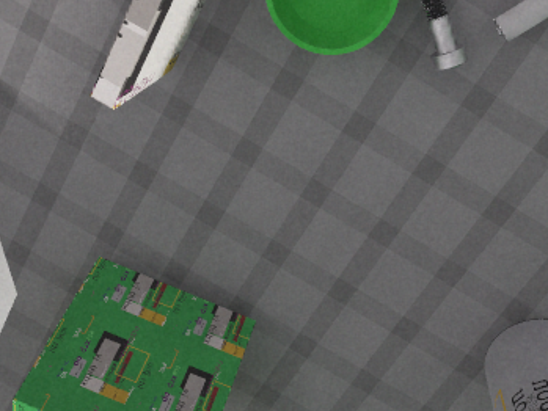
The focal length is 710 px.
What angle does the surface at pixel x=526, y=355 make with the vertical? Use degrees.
0°
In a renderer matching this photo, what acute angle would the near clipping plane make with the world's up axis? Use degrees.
67°
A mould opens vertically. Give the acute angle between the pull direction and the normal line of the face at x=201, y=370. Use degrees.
65°
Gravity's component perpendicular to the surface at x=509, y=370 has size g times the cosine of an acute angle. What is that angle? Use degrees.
90°
